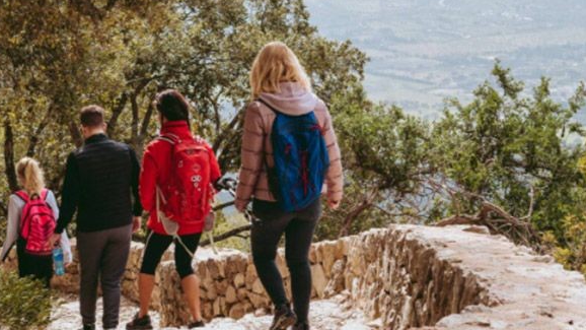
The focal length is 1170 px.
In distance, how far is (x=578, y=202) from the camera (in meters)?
18.8

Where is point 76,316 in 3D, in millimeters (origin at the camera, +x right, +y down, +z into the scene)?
(-2914, 2047, 16232)

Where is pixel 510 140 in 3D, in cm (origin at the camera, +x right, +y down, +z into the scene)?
(381, -43, 2028)

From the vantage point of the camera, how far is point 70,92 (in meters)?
17.5

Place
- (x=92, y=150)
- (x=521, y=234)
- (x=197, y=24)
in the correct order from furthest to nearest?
(x=197, y=24), (x=521, y=234), (x=92, y=150)

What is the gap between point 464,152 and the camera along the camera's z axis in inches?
783

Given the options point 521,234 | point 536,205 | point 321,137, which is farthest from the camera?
point 536,205

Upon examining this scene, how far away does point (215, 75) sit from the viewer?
23597 millimetres

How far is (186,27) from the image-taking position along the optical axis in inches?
962

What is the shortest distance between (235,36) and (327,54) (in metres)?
1.92

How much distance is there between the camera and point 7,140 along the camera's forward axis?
22.1 meters

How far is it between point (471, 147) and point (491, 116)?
883 mm

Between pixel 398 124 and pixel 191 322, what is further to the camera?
pixel 398 124

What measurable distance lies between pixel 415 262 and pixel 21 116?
28.6 feet

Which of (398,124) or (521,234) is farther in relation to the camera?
(398,124)

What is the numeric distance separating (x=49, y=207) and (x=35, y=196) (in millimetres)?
197

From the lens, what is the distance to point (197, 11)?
24878 millimetres

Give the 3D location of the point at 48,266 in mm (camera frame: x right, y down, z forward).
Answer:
(-2238, 933, 11046)

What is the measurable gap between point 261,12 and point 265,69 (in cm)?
1777

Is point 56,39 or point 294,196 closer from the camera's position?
point 294,196

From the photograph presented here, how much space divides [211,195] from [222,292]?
542 centimetres

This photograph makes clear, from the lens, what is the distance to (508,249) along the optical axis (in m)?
8.77

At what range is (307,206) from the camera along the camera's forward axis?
27.2ft
